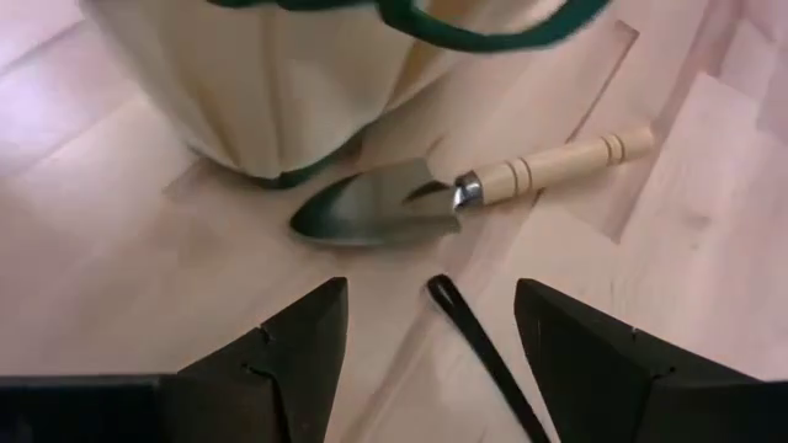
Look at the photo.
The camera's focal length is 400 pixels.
> If the wooden handle shifted slightly left in the frame, would the horizontal distance between the wooden handle and the wooden-handled trowel shrink?
yes
> Fill the blank with right or left so the sentence is correct for the camera view: 'The gripper is not to the ___ of the wooden handle.'
right
